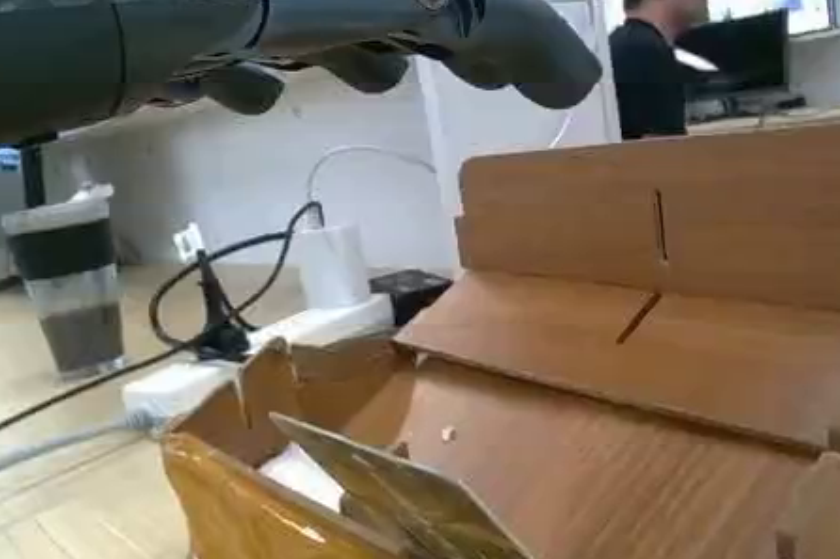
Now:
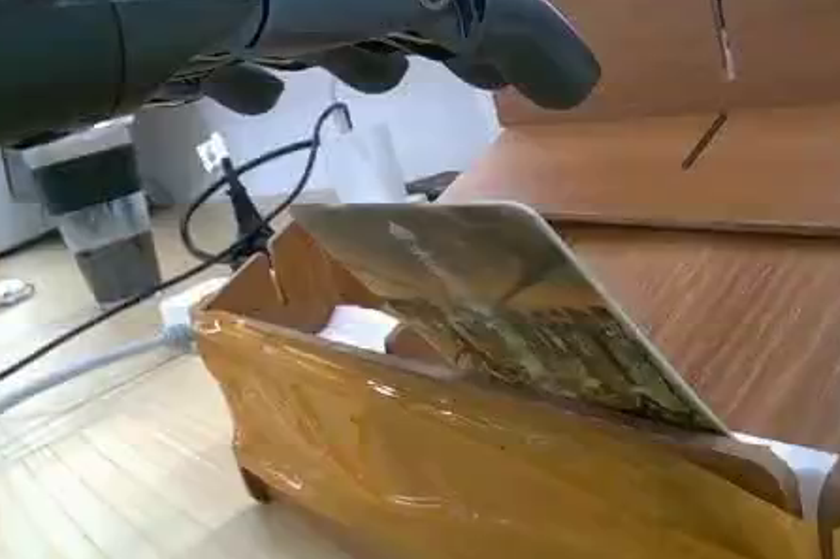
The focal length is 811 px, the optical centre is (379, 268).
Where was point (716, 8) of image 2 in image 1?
[656, 203]
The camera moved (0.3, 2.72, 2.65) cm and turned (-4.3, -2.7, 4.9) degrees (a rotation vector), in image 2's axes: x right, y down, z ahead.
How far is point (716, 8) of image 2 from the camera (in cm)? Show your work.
In image 1: (656, 203)
Lens distortion: small
With the camera's turn undone = (656, 203) rotated by (4.3, 2.7, -4.9) degrees = (693, 114)
Shift in y = 114 − 8 = 106 px
Pixels from centre = 114 − 268 = -154 px
Depth = (focal length × move down − pixels from centre × move ahead) ÷ shift = (811 × 2.72 − (-154) × 2.65) ÷ 106 = (2205.92 − (-408.1)) ÷ 106 = 2614.02 ÷ 106 = 24.7 cm
